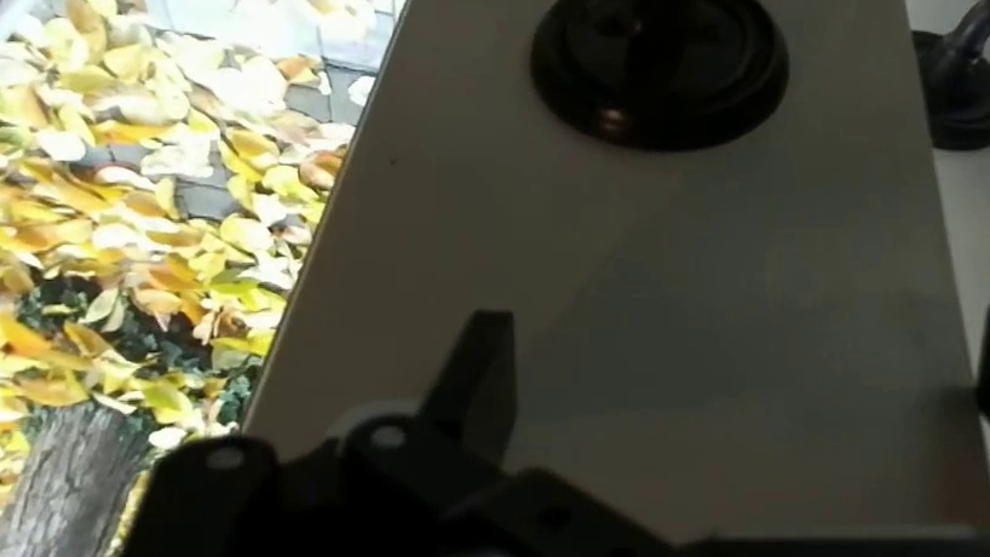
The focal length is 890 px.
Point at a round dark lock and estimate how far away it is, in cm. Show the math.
Location: (660, 49)
Edge pixels: (556, 113), (761, 7)
Size in pixels = √((761 − 556)² + (113 − 7)²) = 231 px
Physical size ≈ 5.8 cm
Depth = focal length × physical size / size in pixels = 890 × 5.8 / 231 = 22.3 cm
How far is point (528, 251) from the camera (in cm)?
18.8
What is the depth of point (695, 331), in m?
0.177
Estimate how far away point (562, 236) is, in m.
0.191
